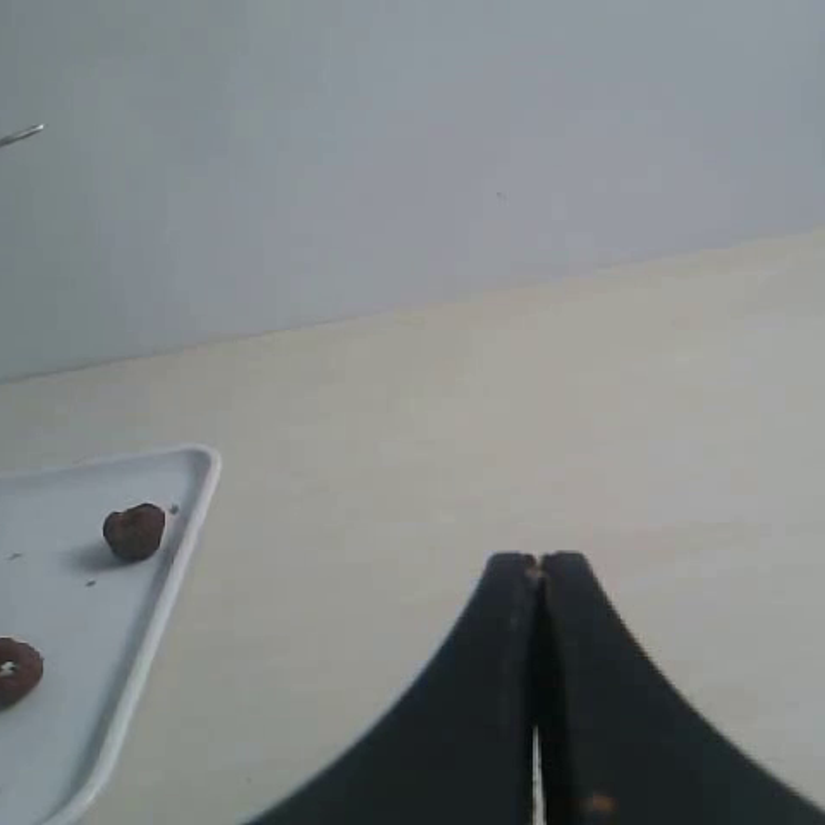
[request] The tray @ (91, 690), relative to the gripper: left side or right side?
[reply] Left
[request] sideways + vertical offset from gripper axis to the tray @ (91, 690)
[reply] Left 18.9 cm, down 18.4 cm
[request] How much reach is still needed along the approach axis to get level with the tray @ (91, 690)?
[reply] About 20.0 cm
